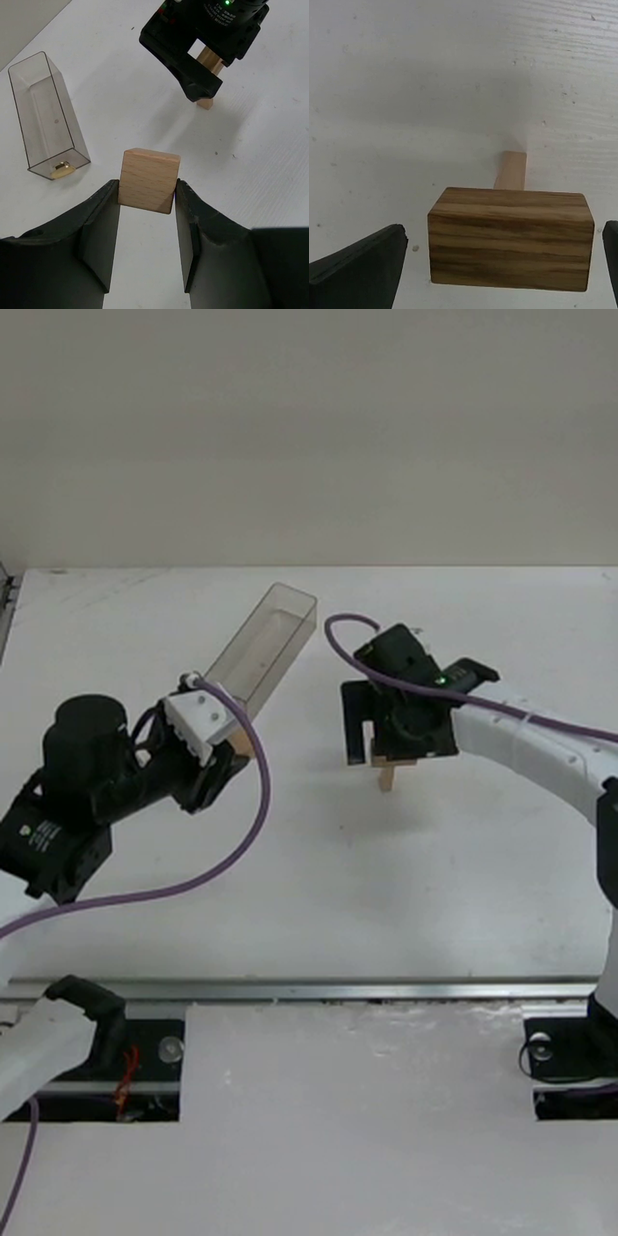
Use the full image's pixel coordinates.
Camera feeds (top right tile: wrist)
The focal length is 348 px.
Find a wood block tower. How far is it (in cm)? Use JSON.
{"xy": [513, 169], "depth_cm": 20.1}
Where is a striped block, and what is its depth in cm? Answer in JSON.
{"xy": [510, 257], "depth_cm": 12.7}
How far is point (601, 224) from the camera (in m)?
0.23
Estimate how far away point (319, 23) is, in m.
0.20
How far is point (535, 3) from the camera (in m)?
0.19
